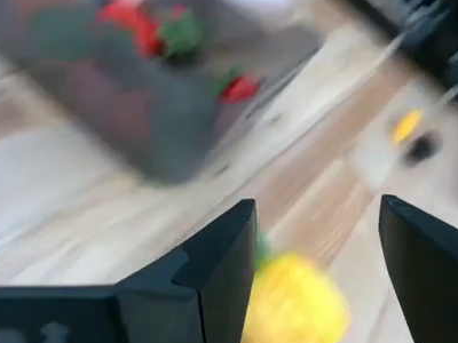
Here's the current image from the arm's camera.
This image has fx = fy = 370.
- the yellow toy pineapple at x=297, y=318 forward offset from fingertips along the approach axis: 3.4 centimeters.
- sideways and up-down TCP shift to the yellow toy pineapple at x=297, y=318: Left by 0.3 centimeters; down by 7.4 centimeters.
